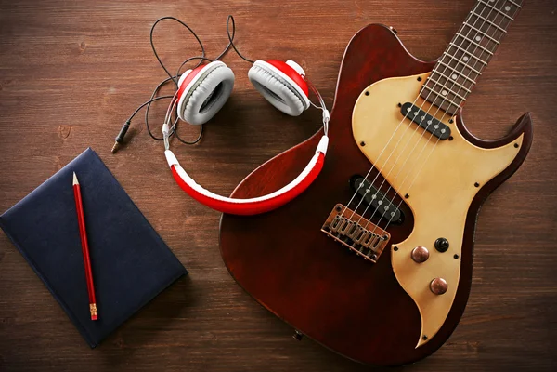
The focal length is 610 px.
how wide would u say the red pencil is
In cm, please. Reply in plain English.
It measures about 0.7 centimetres.
Which item takes up more length in the real world, the red pencil or the headphone ear cup @ (205, 93)? Reply in plain English.
The red pencil.
length the fret wire @ (446, 89) please
In cm, please. Reply in plain English.
It's about 5.6 centimetres long.
Looking at this photo, what's the depth of the headphone ear cup @ (205, 93) in cm? Reply in plain English.
It's about 73.9 centimetres away.
Roughly how long would you say the guitar bridge is in cm? Reply in plain English.
Probably 7.9 centimetres.
